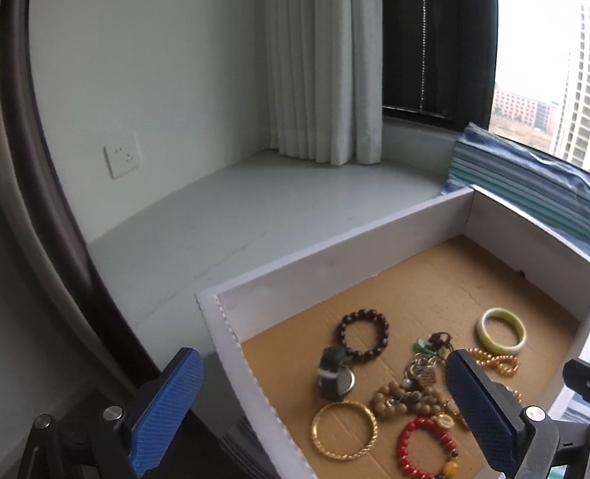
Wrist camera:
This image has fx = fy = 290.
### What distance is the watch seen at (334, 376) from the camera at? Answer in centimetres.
I'd say 24.4 centimetres.

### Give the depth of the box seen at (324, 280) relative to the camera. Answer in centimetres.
About 37.4 centimetres.

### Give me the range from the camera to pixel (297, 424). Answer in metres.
0.259 metres or so.

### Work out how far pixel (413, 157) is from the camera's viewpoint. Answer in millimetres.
It's roughly 762 millimetres from the lens.

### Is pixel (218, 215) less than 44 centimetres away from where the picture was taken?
Nope

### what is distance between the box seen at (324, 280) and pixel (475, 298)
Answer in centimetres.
The distance is about 23.1 centimetres.

